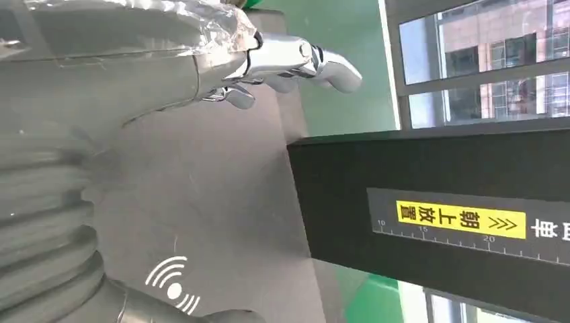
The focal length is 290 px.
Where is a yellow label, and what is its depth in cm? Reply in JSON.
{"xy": [485, 221], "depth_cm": 20.2}
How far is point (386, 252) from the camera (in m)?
0.264
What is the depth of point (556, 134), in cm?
16.5
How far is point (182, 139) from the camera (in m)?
0.218
